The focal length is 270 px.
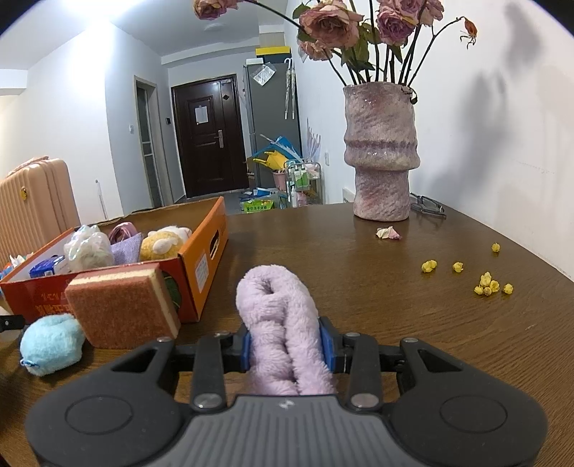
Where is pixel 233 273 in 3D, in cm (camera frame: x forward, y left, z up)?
(32.4, 6.6, -1.7)

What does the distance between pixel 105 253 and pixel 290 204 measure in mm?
1885

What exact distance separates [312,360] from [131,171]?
3.257m

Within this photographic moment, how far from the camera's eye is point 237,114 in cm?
394.4

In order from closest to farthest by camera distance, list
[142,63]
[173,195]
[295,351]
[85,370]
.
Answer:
[295,351] → [85,370] → [142,63] → [173,195]

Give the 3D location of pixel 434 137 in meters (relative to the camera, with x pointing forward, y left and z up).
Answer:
(0.516, -0.346, 0.287)

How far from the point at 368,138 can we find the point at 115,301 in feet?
1.306

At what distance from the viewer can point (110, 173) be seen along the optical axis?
2.189 metres

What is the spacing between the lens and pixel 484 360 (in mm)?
156

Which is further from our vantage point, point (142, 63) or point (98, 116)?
point (142, 63)

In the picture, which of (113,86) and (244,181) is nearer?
(113,86)

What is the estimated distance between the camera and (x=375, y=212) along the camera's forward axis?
0.436 metres

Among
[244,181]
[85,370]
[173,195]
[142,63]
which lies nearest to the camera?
[85,370]

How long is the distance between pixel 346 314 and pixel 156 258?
22.1 centimetres

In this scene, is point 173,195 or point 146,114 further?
point 173,195

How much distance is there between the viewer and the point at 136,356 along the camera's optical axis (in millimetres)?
74

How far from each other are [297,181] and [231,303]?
1.692m

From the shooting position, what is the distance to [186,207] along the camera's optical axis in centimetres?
40.6

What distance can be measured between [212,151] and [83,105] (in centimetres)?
252.9

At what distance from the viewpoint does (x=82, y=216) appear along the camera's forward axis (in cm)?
231.4

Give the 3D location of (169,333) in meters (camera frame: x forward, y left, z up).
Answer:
(0.208, 0.101, -0.063)

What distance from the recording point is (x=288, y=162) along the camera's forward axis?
2.182 meters

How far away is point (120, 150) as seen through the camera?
2288 mm
